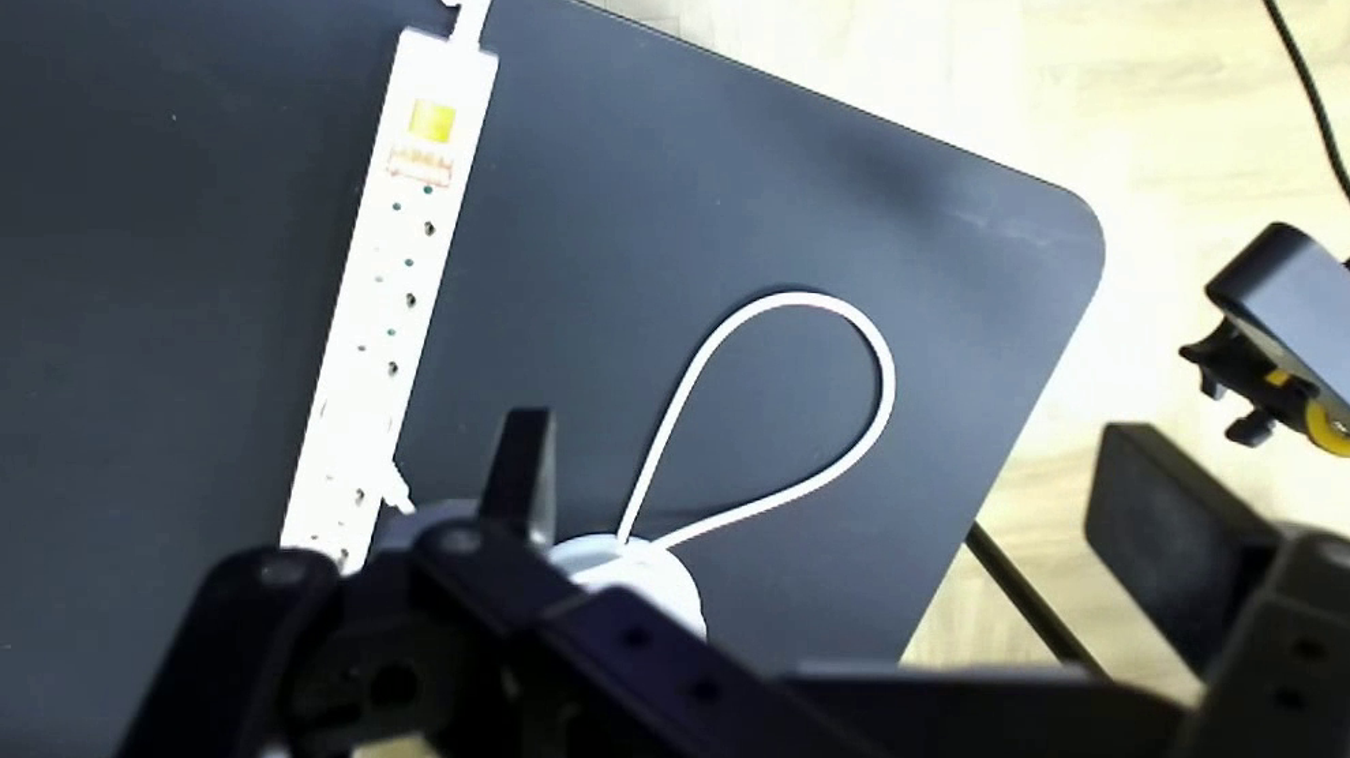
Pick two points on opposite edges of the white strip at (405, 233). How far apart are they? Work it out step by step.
True size: about 5.2 cm
Endpoints: (354, 221), (450, 244)
Apparent size = sqrt((450 - 354)^2 + (244 - 221)^2) = 99 px
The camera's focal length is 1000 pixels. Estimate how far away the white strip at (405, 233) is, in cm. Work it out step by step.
Depth = focal length * true size / apparent size = 1000 * 5.2 / 99 = 52.5 cm
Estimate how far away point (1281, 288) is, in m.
0.351
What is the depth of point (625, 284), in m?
0.595
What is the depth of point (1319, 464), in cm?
169.3
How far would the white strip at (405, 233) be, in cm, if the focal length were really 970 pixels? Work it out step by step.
Depth = focal length * true size / apparent size = 970 * 5.2 / 99 = 50.9 cm
